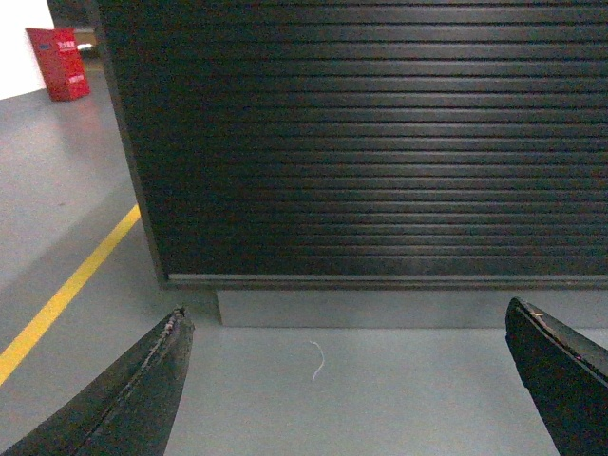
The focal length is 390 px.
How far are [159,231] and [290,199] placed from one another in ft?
0.795

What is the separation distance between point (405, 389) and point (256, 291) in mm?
356

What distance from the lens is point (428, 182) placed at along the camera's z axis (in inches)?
22.96

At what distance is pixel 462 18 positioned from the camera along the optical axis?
526 millimetres

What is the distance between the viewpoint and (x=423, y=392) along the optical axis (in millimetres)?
747

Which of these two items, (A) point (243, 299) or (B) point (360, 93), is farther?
(A) point (243, 299)

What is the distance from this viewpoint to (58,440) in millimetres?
62

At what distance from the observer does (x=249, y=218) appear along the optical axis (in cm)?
68.8

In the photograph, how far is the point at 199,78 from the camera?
1.856 ft

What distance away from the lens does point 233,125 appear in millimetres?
573

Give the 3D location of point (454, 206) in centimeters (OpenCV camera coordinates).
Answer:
(22.7, -4.9, 61.5)

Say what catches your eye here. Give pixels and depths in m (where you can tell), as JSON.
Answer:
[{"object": "checkout", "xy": [371, 142], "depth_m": 0.592}, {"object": "red box", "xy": [58, 63]}]

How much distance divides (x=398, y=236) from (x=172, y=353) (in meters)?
0.648

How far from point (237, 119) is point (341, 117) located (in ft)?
0.508

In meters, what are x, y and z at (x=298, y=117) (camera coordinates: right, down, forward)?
(-0.021, -0.175, 0.561)

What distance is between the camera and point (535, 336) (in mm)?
86

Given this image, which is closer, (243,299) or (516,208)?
(516,208)
